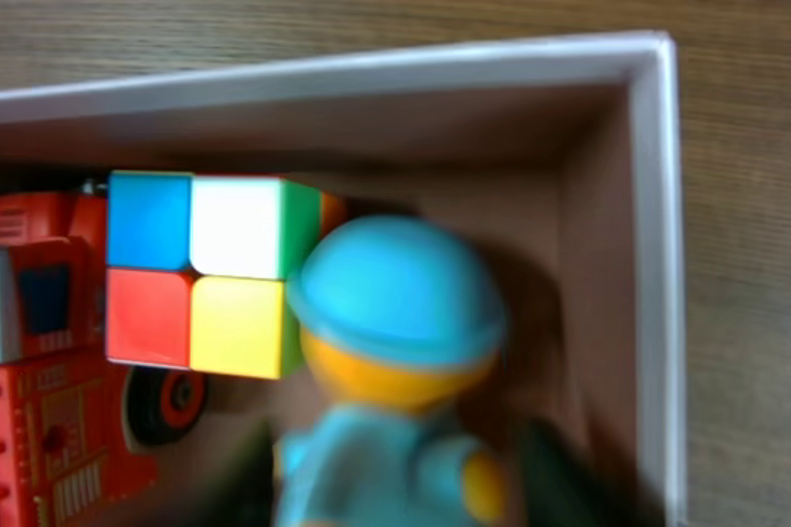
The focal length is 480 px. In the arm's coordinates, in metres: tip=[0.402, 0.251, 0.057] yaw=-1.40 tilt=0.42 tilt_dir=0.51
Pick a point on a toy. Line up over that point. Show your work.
Toy: pixel (396, 302)
Where the gripper would land: (401, 436)
Error right in the picture ≈ -0.003 m
Error up in the picture ≈ 0.026 m
Picture right, in the arm's axes = (cos(yaw), sin(yaw)) = (cos(-1.40), sin(-1.40)) = (0.170, -0.985)
Picture up, in the arm's axes = (-sin(yaw), cos(yaw)) = (0.985, 0.170)
Move = error right × picture right + error up × picture up = -0.003 × (0.170, -0.985) + 0.026 × (0.985, 0.170) = (0.025, 0.007) m
Goal = tip + move = (0.402, 0.251) + (0.025, 0.007) = (0.427, 0.258) m
Distance to move = √(0.025² + 0.007²) = 0.026 m
Already lined up (within 0.02 m)? 0.026 ≥ 0.02, so no
